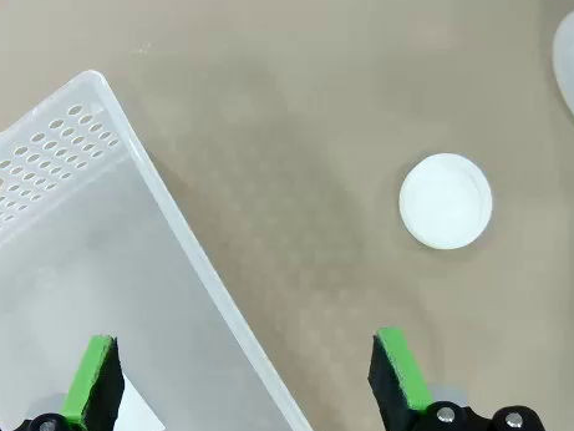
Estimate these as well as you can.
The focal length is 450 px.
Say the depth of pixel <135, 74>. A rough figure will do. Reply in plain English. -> It's about 11 inches away.
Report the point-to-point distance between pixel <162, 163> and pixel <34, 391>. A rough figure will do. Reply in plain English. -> Just about 7 inches.
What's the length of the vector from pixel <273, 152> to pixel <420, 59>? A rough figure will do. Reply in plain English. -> That's roughly 4 inches.
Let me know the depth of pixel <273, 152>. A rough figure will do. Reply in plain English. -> The depth is 10 inches.
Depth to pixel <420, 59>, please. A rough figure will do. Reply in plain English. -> Its depth is about 11 inches.
